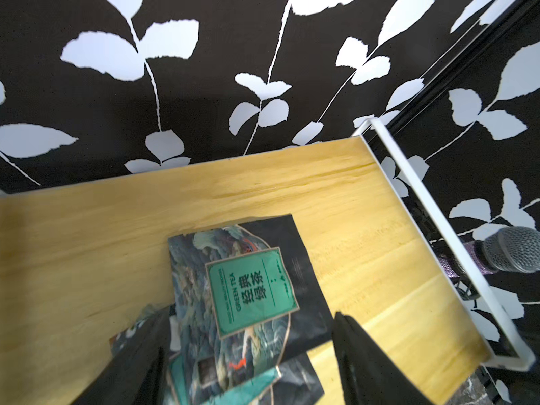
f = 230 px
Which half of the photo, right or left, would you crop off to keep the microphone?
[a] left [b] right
[a]

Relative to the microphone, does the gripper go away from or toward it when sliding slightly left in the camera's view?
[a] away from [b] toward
[a]

